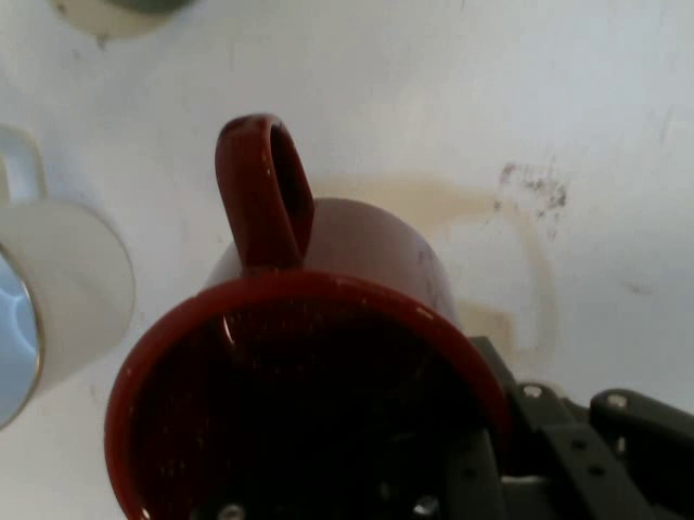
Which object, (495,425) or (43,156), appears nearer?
(495,425)

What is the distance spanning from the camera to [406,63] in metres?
0.333

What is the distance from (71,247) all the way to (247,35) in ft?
0.463

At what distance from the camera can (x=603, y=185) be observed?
32.9 cm

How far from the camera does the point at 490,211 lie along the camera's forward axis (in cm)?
33.8

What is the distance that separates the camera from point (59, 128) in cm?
36.3

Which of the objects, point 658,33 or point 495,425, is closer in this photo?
point 495,425

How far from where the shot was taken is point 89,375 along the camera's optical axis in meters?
0.384

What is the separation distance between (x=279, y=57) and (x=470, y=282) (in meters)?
0.154

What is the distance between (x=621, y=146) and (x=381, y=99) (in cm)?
12.1

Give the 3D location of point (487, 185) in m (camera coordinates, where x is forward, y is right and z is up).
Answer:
(0.336, 0.072, 0.038)

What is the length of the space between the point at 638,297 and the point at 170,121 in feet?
0.854

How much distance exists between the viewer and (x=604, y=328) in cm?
34.0

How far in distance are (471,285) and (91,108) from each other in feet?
0.740

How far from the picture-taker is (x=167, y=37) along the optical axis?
0.348 metres

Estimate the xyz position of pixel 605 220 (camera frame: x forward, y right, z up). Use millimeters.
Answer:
(331, 129, 20)

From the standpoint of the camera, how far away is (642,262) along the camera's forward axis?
0.332m

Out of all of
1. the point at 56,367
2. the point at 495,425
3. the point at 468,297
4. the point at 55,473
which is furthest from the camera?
the point at 55,473

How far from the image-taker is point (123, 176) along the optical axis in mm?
362

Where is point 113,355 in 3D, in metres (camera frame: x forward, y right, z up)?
(0.381, -0.135, -0.056)

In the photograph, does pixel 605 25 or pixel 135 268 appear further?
pixel 135 268

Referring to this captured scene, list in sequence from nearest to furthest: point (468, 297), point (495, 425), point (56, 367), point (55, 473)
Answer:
point (495, 425) → point (56, 367) → point (468, 297) → point (55, 473)

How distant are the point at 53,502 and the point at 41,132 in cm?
22.1
